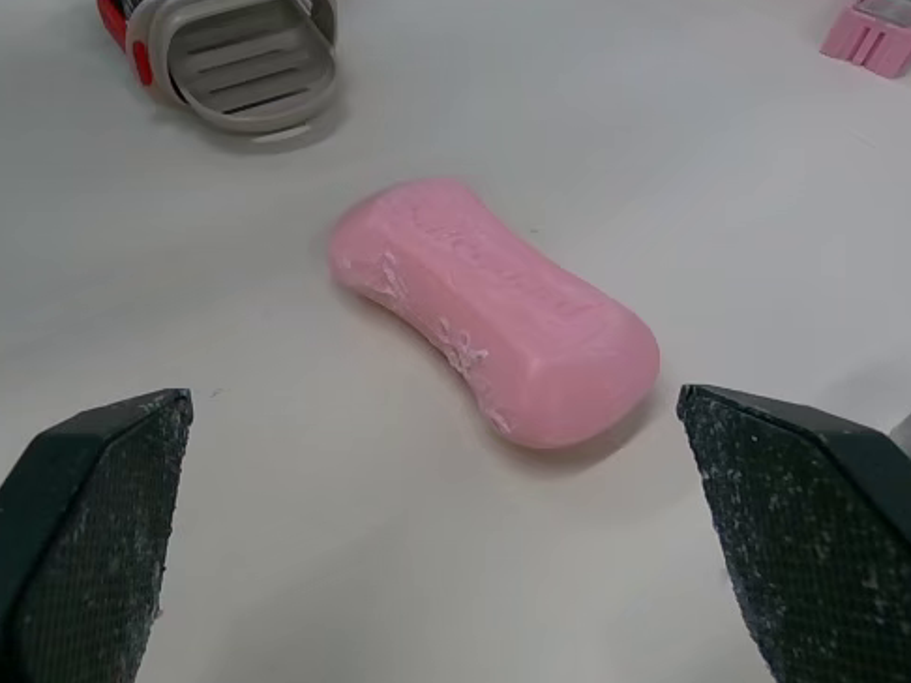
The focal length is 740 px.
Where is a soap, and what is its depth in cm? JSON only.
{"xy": [499, 314], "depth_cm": 16.3}
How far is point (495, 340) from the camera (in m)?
0.162
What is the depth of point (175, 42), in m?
0.226
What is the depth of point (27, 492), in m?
0.066
